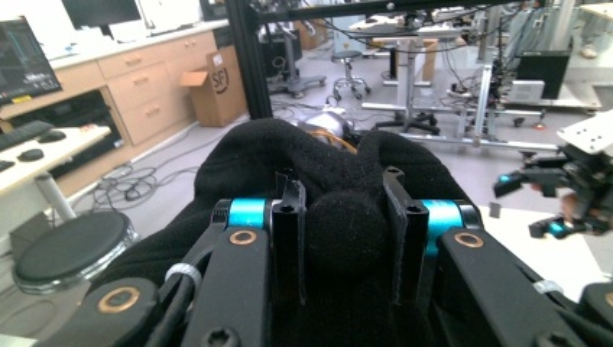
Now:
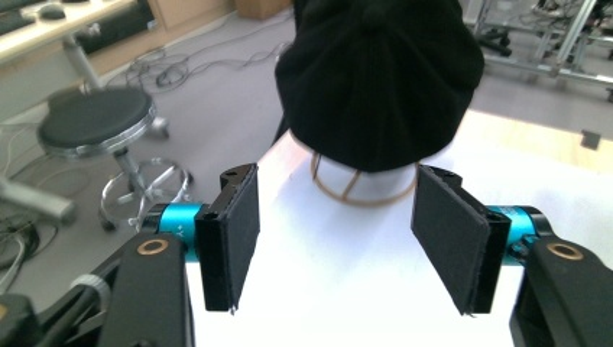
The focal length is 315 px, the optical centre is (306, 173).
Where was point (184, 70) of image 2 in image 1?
[152, 182]
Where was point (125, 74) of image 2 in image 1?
[92, 193]
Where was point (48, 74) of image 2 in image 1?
[17, 207]
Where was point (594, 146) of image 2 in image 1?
[497, 216]
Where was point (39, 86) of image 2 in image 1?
[6, 220]
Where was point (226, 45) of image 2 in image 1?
[191, 153]
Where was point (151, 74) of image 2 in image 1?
[119, 190]
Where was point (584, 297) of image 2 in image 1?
on the gripper
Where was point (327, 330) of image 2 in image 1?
out of view
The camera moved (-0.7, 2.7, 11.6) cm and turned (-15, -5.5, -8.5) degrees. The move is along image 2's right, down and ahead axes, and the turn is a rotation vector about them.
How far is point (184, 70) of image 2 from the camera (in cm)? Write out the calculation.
Match in image 1: (152, 182)
Lens distortion: small
With the camera's turn undone = (152, 182) rotated by (15, 5.5, 8.5) degrees = (190, 79)
Parallax in y = 79 − 70 = 9 px, too small to triangulate
Depth ≈ 212.6 cm
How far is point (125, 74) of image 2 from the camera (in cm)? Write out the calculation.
Match in image 1: (92, 193)
Lens distortion: small
With the camera's turn undone = (92, 193) rotated by (15, 5.5, 8.5) degrees = (134, 82)
Parallax in x = 134 − 125 = 9 px, too small to triangulate
Depth ≈ 213.6 cm
